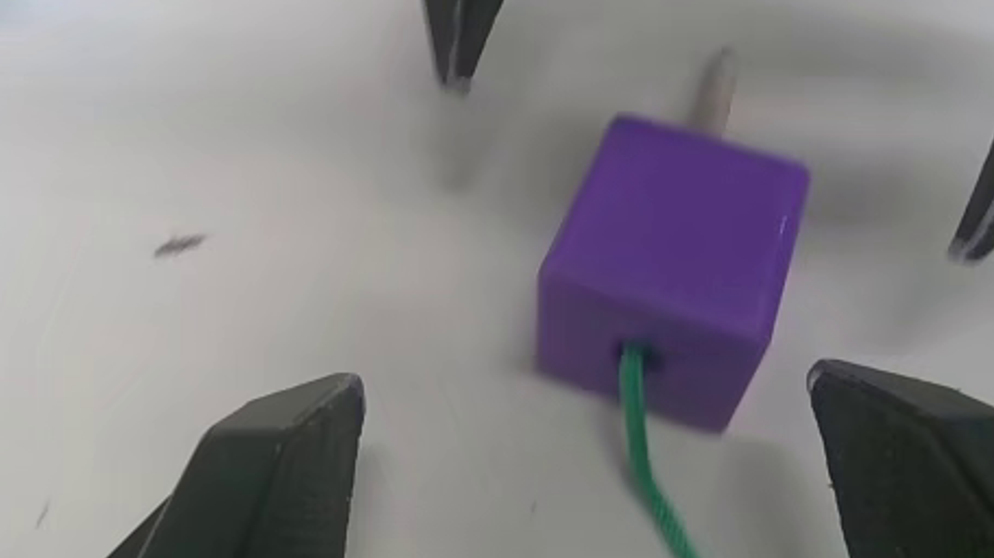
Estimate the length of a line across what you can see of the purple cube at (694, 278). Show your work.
Actual size ~ 2.9 cm
Edges: (557, 237), (778, 304)
Size in the image = sqrt((778 - 557)**2 + (304 - 237)**2) = 231 px
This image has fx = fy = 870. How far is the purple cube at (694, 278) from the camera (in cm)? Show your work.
Distance from the camera = focal length * actual size / size in the image = 870 * 2.9 / 231 = 10.9 cm
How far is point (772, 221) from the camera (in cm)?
11.3
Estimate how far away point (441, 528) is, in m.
0.117
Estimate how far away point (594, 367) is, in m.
0.119
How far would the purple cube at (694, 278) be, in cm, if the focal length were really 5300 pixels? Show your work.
Distance from the camera = focal length * actual size / size in the image = 5300 * 2.9 / 231 = 66.5 cm
